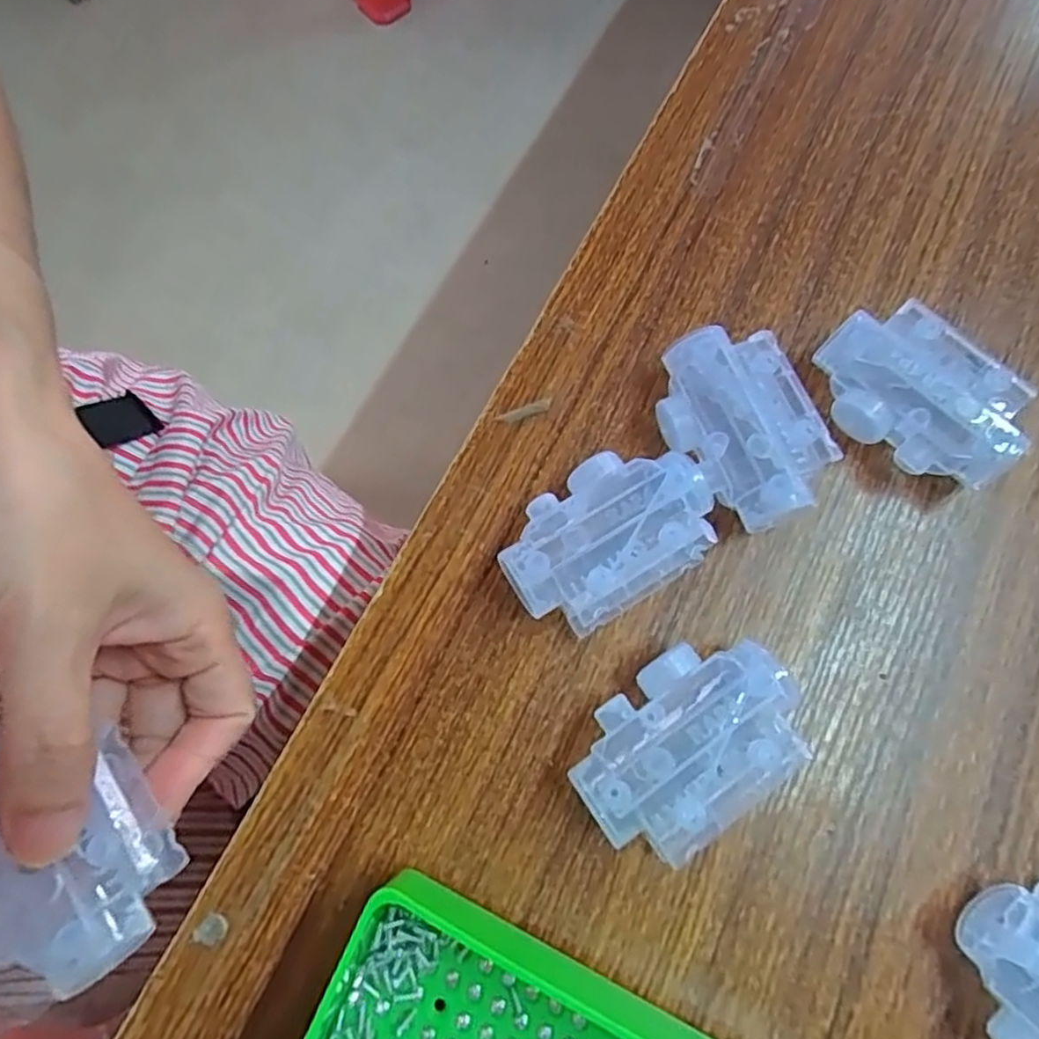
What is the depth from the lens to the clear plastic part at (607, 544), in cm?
22.8
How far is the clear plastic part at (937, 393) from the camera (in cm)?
24.0
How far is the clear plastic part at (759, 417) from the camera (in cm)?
23.9
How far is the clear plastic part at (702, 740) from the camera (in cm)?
20.8
